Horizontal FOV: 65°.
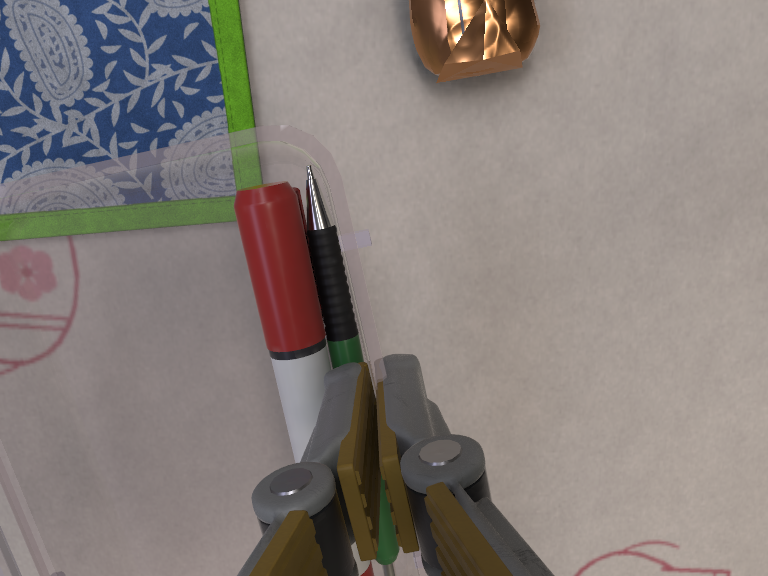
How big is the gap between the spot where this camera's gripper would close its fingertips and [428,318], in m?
0.087

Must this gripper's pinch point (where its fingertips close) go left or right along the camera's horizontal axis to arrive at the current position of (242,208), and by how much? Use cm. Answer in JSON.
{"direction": "left", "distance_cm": 3.7}

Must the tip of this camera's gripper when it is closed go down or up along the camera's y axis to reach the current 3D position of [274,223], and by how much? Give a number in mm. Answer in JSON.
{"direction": "up", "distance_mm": 54}

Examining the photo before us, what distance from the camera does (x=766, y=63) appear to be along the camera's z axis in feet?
0.740

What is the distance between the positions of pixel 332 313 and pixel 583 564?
19.2 centimetres

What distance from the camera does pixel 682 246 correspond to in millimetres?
243

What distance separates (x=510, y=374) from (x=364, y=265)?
78 mm

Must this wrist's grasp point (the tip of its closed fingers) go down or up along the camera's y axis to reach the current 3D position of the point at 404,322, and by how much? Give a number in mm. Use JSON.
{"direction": "up", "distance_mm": 23}

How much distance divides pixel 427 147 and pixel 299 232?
0.278 ft

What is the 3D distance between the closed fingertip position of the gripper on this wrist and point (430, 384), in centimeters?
9.1

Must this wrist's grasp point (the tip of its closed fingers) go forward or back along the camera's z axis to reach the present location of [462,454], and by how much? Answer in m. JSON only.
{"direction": "back", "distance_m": 0.050}

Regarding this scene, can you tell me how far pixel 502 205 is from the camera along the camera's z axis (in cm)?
23.8

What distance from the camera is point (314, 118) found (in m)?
0.229

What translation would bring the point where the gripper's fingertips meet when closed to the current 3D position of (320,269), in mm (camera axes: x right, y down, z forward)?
(-17, -42, 7)

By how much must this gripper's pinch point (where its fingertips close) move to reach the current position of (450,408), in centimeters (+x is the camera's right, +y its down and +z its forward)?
(3.0, 1.5, 9.1)

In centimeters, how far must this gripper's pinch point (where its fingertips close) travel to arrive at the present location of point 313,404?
2.1

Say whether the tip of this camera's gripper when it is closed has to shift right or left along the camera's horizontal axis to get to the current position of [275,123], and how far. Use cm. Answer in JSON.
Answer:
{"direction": "left", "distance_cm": 4.0}

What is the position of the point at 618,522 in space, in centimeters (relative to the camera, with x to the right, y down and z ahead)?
(10.7, 10.7, 27.5)

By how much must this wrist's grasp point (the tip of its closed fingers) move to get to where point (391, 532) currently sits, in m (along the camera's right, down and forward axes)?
(0.004, 0.044, 0.030)

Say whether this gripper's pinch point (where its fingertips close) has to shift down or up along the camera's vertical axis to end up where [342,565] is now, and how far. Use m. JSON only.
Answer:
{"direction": "down", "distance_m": 0.019}
